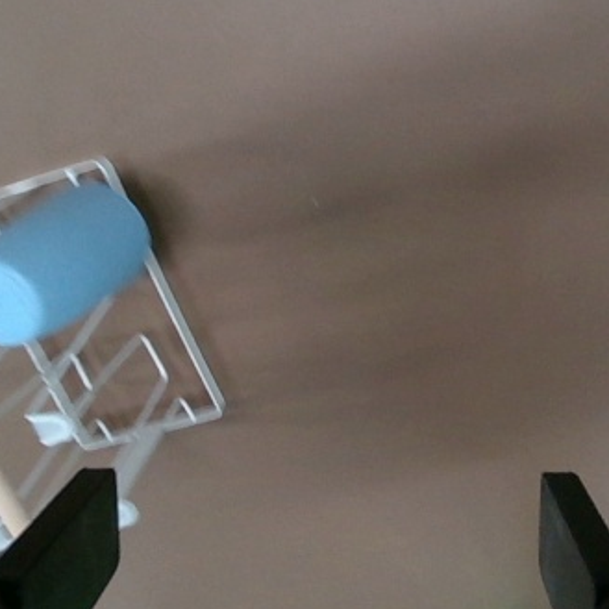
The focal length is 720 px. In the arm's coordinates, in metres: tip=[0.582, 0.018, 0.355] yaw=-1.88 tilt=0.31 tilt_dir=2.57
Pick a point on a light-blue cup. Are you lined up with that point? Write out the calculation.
Light-blue cup: at (73, 250)
Where the gripper would land: (403, 106)
Error right in the image ≈ -0.200 m
Error up in the image ≈ -0.067 m
Image right, in the arm's axes = (cos(yaw), sin(yaw)) = (cos(-1.88), sin(-1.88)) = (-0.304, -0.953)
Image up, in the arm's axes = (-sin(yaw), cos(yaw)) = (0.953, -0.304)
Move = error right × image right + error up × image up = -0.200 × (-0.304, -0.953) + (-0.067) × (0.953, -0.304) = (-0.003, 0.211) m
Goal = tip + move = (0.582, 0.018) + (-0.003, 0.211) = (0.579, 0.229) m
Length of the move = √((-0.003)² + 0.211²) = 0.211 m
Lined up (within 0.02 m)? 0.211 ≥ 0.02, so no
